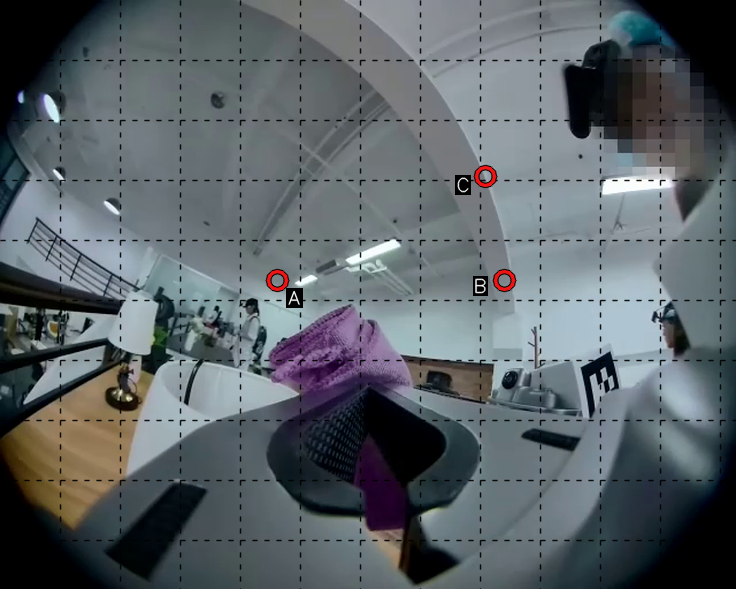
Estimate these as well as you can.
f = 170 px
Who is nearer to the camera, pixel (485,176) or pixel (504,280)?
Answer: Pixel (485,176)
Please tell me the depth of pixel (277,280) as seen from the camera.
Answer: 5.72 m
